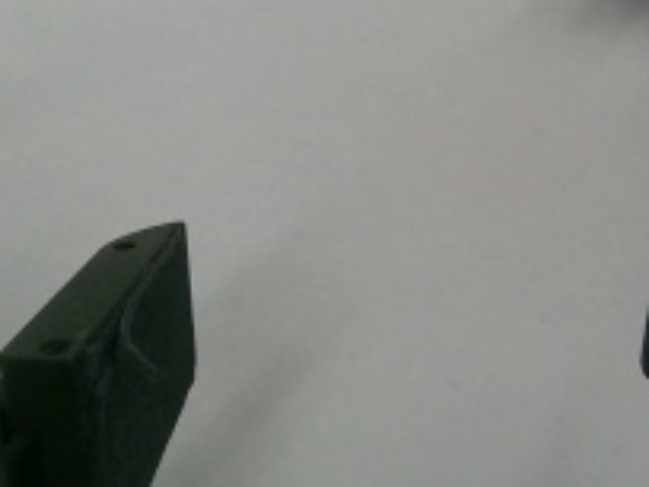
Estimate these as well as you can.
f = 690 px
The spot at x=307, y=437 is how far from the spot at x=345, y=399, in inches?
0.6 in.
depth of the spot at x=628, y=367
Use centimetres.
20.5 cm.
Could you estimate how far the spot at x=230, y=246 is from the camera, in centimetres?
18.0 cm.
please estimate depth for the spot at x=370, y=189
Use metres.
0.207 m.
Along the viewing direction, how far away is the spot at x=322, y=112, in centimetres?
21.8 cm.
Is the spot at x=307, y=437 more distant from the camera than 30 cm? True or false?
False.
